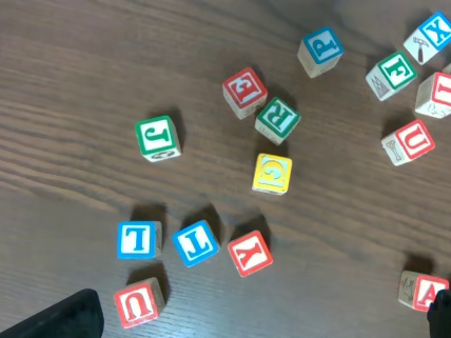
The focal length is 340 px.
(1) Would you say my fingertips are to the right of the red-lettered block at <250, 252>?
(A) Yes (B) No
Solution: A
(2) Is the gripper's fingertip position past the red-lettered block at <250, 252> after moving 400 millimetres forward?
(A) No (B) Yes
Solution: B
